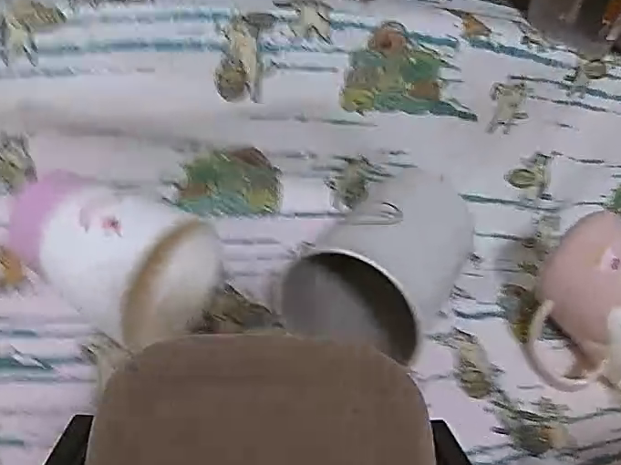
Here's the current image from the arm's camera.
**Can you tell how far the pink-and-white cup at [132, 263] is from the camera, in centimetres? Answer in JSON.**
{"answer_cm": 25.3}

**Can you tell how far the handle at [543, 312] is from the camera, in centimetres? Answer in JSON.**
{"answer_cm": 32.4}

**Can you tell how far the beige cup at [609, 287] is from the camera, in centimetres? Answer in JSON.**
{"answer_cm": 28.5}

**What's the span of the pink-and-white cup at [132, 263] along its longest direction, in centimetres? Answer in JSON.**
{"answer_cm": 12.7}

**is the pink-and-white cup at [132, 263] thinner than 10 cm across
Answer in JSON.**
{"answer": true}

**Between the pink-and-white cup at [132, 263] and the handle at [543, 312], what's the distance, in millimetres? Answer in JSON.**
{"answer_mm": 251}

